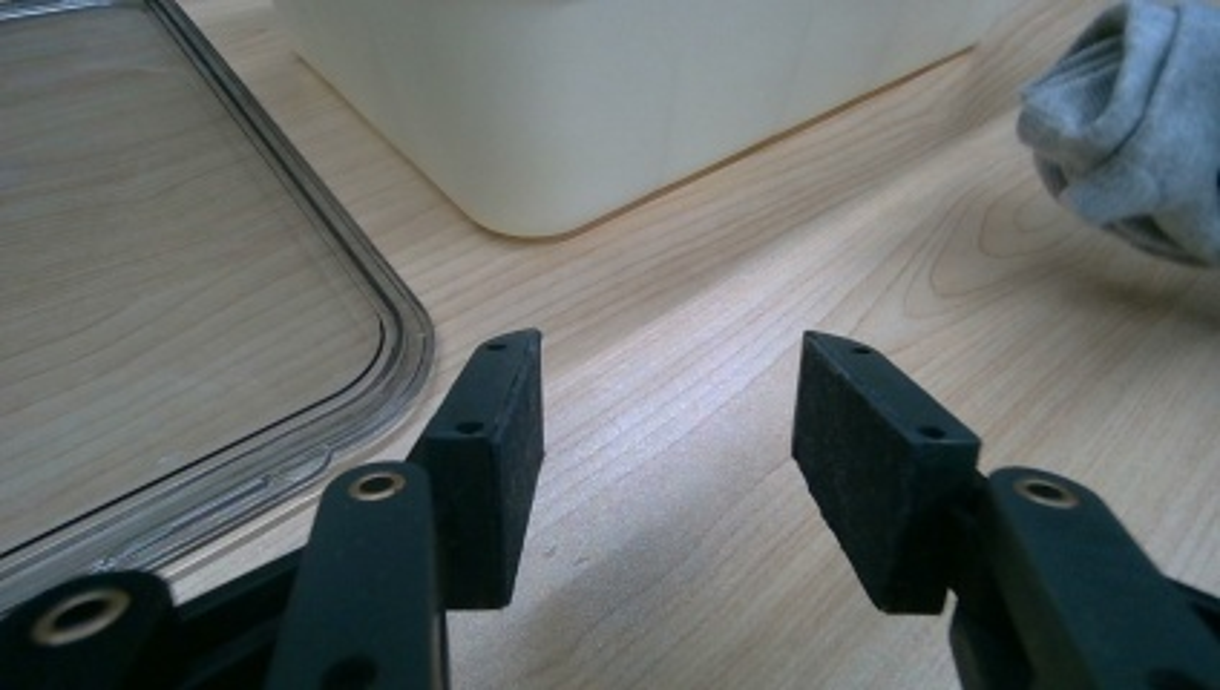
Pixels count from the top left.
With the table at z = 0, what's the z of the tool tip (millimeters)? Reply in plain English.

The drop is 33 mm.

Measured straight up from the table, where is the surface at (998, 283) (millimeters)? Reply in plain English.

Its height is 0 mm.

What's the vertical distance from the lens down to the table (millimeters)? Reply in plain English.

The camera is at 123 mm.

